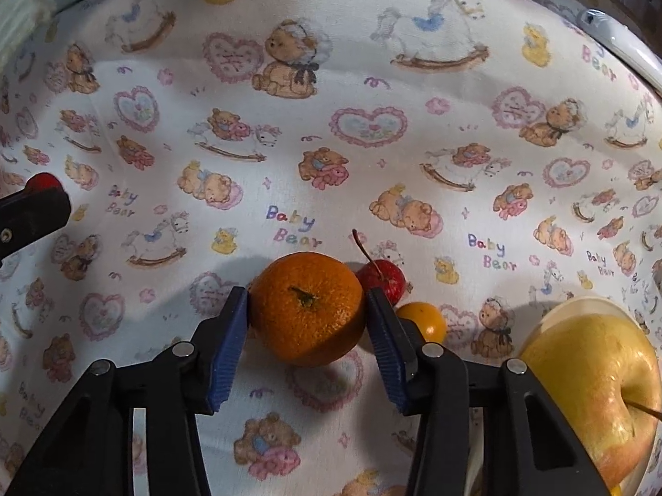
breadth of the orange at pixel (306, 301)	0.044 metres
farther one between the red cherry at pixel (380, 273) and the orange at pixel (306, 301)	the red cherry
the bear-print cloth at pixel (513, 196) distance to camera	0.162 metres
